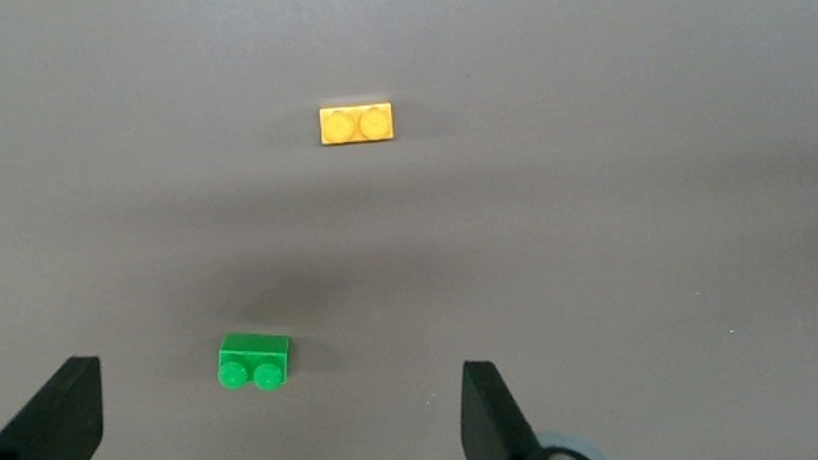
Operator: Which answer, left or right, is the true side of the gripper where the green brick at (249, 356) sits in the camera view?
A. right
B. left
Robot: B
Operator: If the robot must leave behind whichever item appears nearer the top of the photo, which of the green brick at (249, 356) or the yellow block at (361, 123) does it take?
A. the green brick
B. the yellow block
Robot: A
